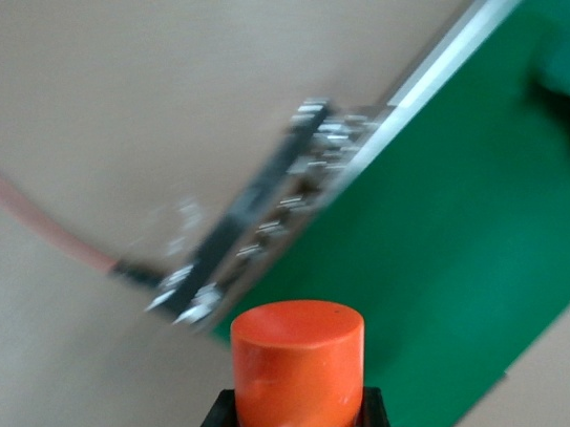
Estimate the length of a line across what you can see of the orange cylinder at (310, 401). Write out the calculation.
Actual span ~ 3.9 cm
Edge pixels: (236, 401), (360, 401)
Span in pixels = 360 - 236 = 124 px
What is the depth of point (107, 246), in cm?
22.9
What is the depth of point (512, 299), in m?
0.217
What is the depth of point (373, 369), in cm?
21.4
